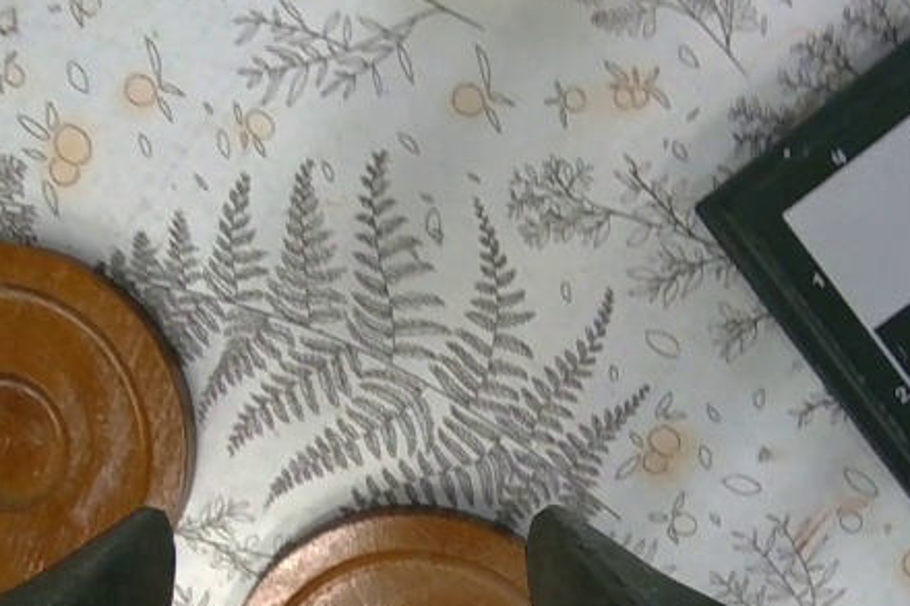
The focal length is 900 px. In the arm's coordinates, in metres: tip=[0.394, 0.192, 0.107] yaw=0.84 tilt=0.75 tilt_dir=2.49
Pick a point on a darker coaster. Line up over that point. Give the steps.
Darker coaster: pixel (1, 416)
Where the gripper would land: (383, 433)
Offset right in the image ≈ -0.108 m
Offset up in the image ≈ 0.005 m
Image right, in the arm's axes = (cos(yaw), sin(yaw)) = (cos(0.84), sin(0.84)) = (0.667, 0.745)
Image up, in the arm's axes = (-sin(yaw), cos(yaw)) = (-0.745, 0.667)
Move = offset right * image right + offset up * image up = -0.108 * (0.667, 0.745) + 0.005 * (-0.745, 0.667) = (-0.076, -0.077) m
New position = tip + move = (0.394, 0.192) + (-0.076, -0.077) = (0.318, 0.115) m
Distance to move = sqrt((-0.076)^2 + (-0.077)^2) = 0.108 m
Already lined up (within 0.02 m)? 0.108 >= 0.02, so no
